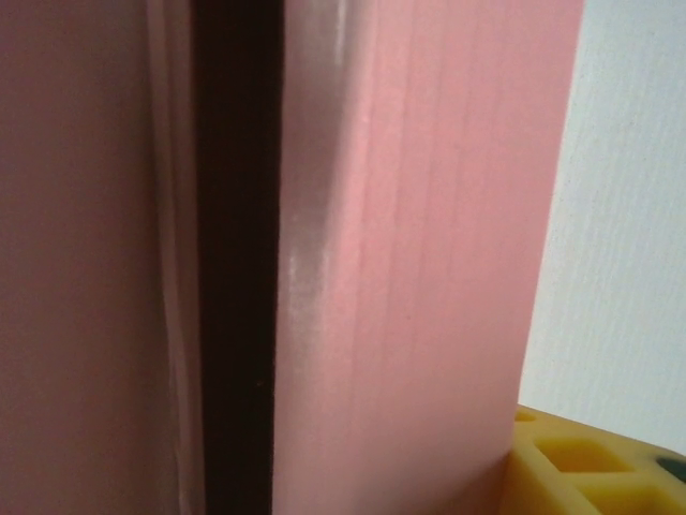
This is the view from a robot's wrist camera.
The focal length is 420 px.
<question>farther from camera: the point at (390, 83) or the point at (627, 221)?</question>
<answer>The point at (627, 221)</answer>
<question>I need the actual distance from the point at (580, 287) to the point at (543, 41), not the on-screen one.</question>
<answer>14.6cm</answer>
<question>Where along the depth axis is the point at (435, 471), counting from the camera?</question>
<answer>6.4cm</answer>
